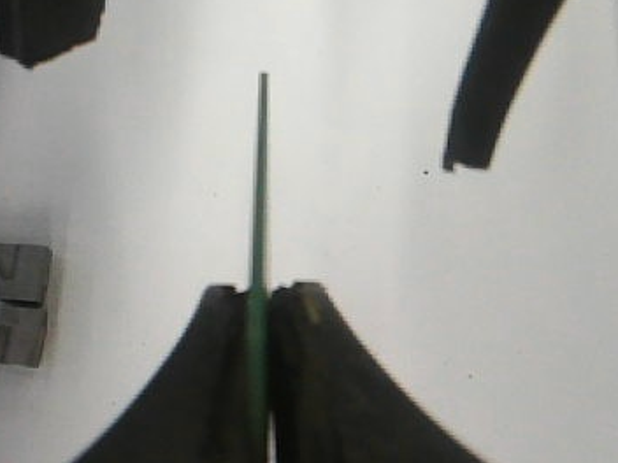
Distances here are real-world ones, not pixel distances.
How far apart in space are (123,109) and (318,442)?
239 mm

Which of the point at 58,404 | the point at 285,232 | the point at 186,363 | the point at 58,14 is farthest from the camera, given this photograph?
the point at 285,232

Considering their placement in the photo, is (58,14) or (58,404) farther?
(58,404)

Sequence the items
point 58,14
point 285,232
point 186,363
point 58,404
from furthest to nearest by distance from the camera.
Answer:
point 285,232, point 58,404, point 58,14, point 186,363

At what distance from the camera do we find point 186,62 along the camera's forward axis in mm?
311

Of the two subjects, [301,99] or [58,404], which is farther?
[301,99]

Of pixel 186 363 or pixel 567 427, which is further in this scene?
pixel 567 427

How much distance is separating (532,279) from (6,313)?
0.591 feet

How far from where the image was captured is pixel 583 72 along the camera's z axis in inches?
13.04

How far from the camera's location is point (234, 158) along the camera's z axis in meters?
0.31

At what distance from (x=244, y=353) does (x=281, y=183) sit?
206mm

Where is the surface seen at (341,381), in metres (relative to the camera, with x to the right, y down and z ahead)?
(0.003, 0.016, 0.094)

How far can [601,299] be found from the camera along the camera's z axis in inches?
12.44

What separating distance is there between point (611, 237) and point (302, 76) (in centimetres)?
12.6

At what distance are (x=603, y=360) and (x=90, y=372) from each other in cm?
17.5

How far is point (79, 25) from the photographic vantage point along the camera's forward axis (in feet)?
0.42

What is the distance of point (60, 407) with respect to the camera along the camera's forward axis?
0.28 m

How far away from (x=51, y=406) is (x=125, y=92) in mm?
110

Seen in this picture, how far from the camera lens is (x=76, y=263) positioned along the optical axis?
29.3cm

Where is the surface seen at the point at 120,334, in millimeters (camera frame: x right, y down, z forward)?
(-63, 34, 291)

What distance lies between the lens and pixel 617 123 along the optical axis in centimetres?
32.8

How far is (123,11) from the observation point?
1.020ft

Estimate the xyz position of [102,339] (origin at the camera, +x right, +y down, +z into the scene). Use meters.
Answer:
(-0.069, 0.036, 0.290)
